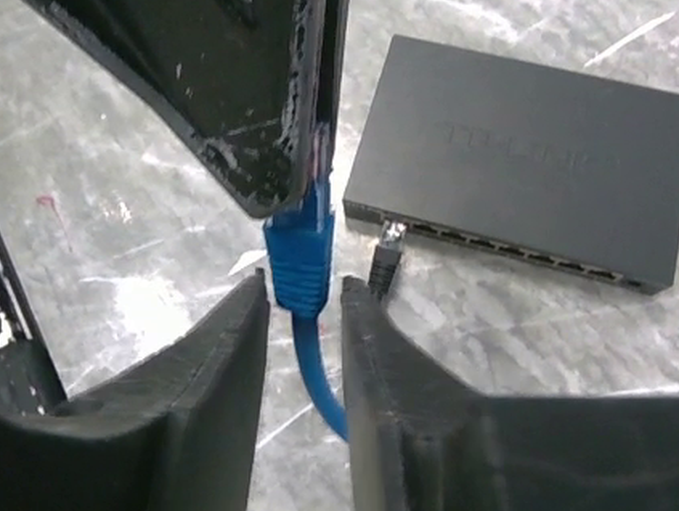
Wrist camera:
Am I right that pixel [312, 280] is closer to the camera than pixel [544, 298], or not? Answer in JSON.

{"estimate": true}

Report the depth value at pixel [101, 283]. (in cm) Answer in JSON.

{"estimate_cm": 33.8}

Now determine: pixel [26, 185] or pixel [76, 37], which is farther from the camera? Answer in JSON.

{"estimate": "pixel [26, 185]"}

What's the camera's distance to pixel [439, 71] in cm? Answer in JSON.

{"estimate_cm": 32.8}

